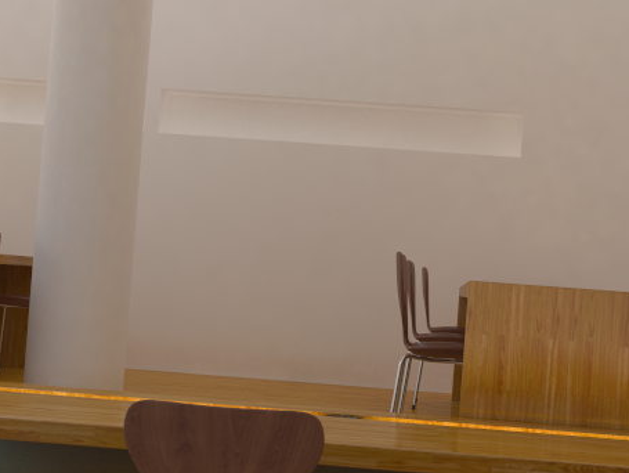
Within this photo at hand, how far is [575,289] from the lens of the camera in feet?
11.0

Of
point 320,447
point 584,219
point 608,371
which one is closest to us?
point 320,447

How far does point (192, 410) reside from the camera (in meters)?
2.36

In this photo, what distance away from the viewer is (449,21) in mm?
7083

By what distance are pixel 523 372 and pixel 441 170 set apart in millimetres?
3777

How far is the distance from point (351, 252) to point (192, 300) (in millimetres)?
966

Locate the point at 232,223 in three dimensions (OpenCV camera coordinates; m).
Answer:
(-0.47, -0.07, 7.17)

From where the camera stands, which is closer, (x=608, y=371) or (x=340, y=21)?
(x=608, y=371)

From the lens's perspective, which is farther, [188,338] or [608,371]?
[188,338]

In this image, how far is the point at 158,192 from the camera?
23.7ft

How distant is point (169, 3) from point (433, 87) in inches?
63.9

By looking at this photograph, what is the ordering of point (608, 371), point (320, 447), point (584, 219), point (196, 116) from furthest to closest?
1. point (196, 116)
2. point (584, 219)
3. point (608, 371)
4. point (320, 447)

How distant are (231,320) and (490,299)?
154 inches

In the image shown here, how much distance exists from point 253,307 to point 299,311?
0.27 m

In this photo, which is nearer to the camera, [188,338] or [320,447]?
[320,447]

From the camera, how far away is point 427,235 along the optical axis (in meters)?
7.04

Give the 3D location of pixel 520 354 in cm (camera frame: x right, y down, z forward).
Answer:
(57, 33, 335)

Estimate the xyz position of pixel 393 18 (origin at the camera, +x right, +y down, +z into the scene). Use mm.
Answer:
(459, -1261, 7121)

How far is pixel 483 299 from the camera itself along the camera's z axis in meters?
3.37

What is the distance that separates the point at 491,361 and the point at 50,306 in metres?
2.53

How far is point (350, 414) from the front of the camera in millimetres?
3240

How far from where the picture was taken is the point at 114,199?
537cm

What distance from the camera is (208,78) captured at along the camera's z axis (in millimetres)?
7225
